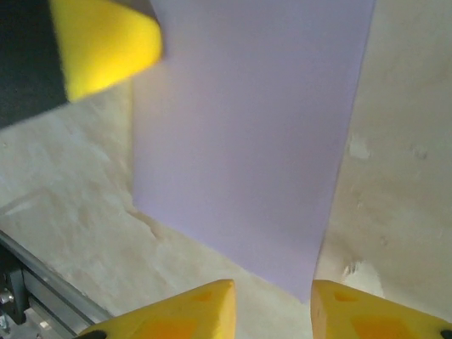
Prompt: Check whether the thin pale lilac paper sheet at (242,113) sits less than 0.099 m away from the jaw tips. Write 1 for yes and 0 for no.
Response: 1

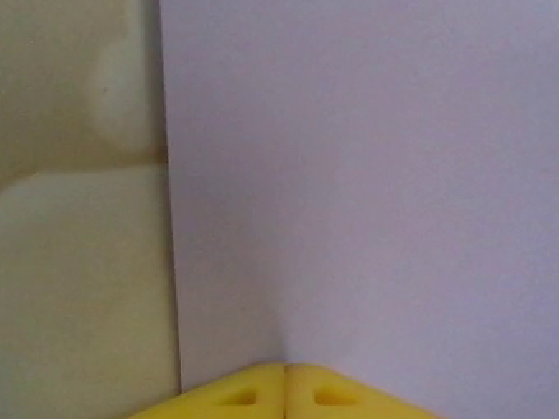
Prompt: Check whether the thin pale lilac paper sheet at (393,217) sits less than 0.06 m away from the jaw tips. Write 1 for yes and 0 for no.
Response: 1

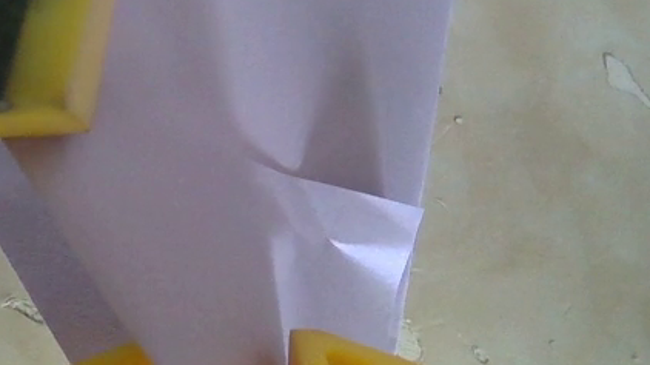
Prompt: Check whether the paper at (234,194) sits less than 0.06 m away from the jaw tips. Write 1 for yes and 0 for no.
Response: 1

